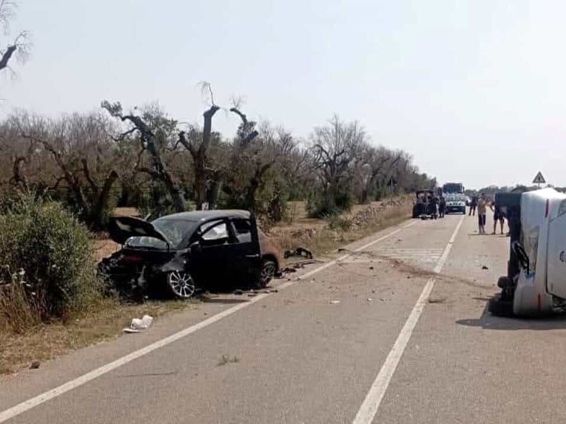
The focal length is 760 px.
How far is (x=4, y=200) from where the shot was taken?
49.2 ft

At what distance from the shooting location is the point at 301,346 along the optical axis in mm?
9818

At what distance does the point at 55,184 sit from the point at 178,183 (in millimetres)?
5904

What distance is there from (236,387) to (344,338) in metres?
3.04

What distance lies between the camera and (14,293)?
438 inches

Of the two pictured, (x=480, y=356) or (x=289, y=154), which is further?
(x=289, y=154)

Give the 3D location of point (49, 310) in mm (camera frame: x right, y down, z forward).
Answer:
(-3535, 1485, 11582)

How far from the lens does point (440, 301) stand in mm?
14203

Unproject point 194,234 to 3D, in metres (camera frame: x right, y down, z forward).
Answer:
(-1.69, 0.44, 14.68)

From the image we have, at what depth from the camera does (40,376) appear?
832 cm

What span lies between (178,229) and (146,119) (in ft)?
104

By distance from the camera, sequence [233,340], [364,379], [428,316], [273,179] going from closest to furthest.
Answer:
[364,379], [233,340], [428,316], [273,179]

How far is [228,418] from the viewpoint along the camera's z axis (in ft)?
21.5

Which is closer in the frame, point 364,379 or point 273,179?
point 364,379

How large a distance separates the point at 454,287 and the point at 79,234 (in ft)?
26.8

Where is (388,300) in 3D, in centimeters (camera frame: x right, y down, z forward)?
(199, 168, 1441)

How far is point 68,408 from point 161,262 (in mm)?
7070

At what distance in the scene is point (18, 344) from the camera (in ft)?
32.7

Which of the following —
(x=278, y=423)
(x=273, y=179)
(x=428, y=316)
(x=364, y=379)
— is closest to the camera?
(x=278, y=423)

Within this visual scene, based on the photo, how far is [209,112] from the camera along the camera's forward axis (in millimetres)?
28838

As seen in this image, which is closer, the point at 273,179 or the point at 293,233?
the point at 293,233

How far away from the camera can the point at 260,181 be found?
38989 millimetres

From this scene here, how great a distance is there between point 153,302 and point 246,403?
691 cm
